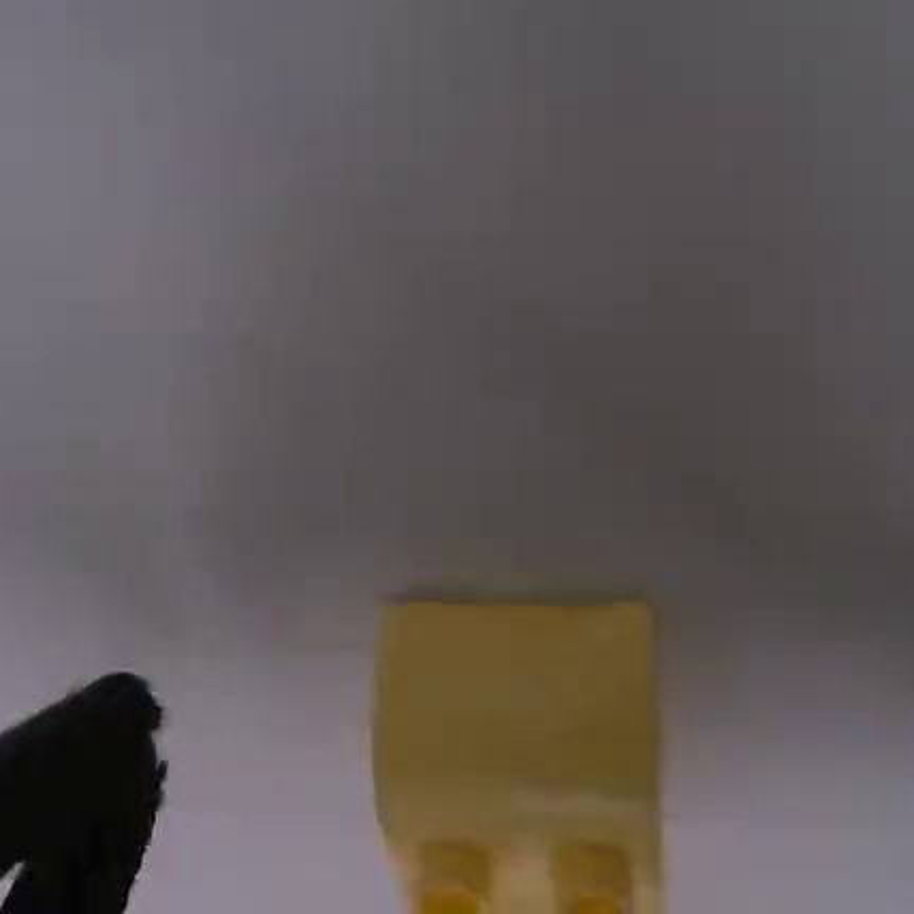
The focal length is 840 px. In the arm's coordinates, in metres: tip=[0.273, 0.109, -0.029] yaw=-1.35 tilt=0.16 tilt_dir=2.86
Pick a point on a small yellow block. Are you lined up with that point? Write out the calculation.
Small yellow block: at (517, 712)
Where the gripper would land: (553, 718)
Gap right in the image ≈ -0.004 m
Gap up in the image ≈ 0.001 m
Image right, in the arm's axes = (cos(yaw), sin(yaw)) = (cos(-1.35), sin(-1.35)) = (0.219, -0.976)
Image up, in the arm's axes = (-sin(yaw), cos(yaw)) = (0.976, 0.219)
Move = gap right × image right + gap up × image up = -0.004 × (0.219, -0.976) + 0.001 × (0.976, 0.219) = (0.000, 0.004) m
New position = tip + move = (0.273, 0.109) + (0.000, 0.004) = (0.273, 0.113) m
Distance to move = √(0.000² + 0.004²) = 0.004 m
Lined up (within 0.02 m)? 0.004 < 0.02, so yes
